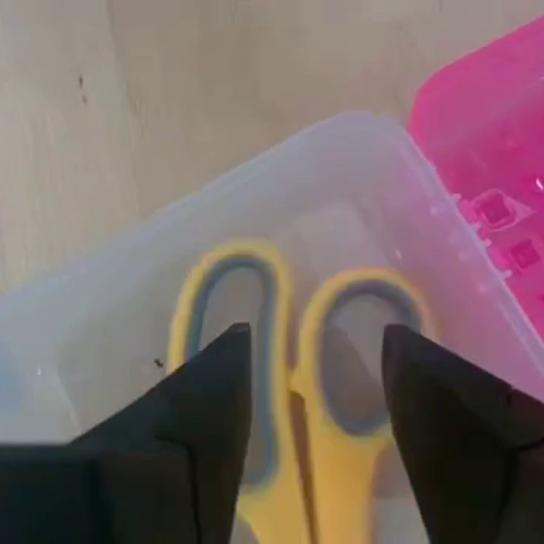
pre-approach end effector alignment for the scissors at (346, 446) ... Right: 1 centimeter; down: 3 centimeters.
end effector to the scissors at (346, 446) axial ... 1 centimeter.
